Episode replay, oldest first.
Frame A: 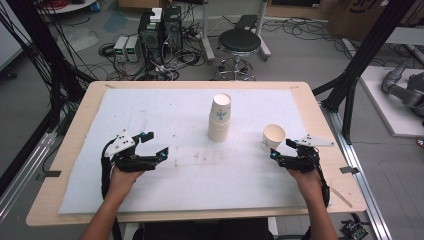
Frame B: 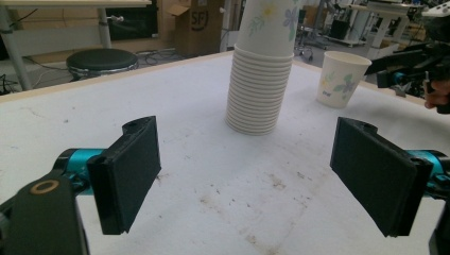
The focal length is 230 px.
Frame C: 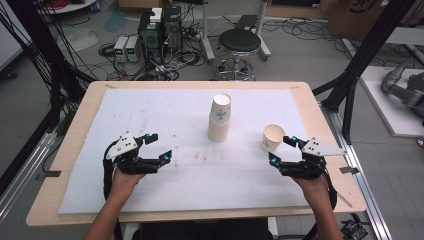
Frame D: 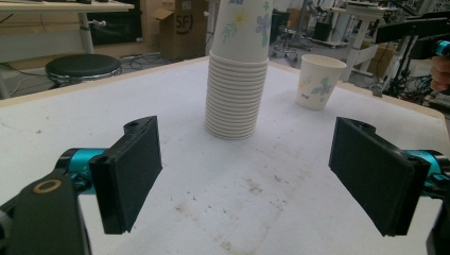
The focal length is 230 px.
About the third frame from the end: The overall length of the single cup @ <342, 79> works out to 9.9 cm.
